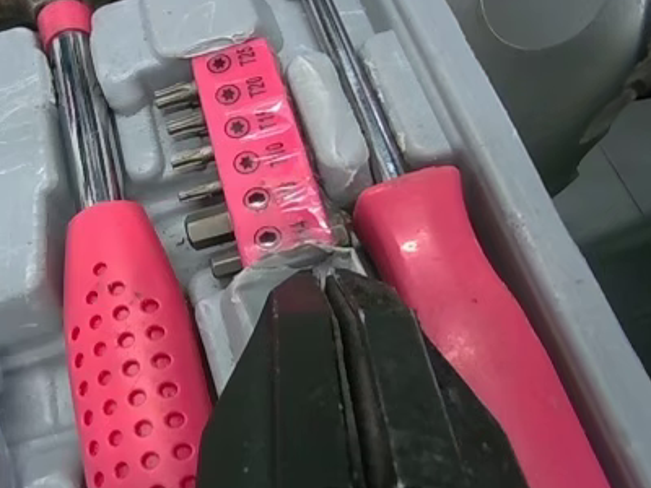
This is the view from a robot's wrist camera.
Give me the range from the camera to the hammer near x=96, y=326. In centimetres, please. Just the number.
10.1

Estimate the camera's range to the pink-handled screwdriver near x=479, y=326. In centimetres, please. Just the number.
10.1

I'd like the distance from the camera to the spot at x=173, y=126. In centimetres, please. Just the number.
12.1

closer to camera: the spot at x=129, y=134 or the spot at x=293, y=423?
spot at x=293, y=423

What's the z-distance of the spot at x=562, y=334 from the camera, in centimetres? Just the number.
10.4

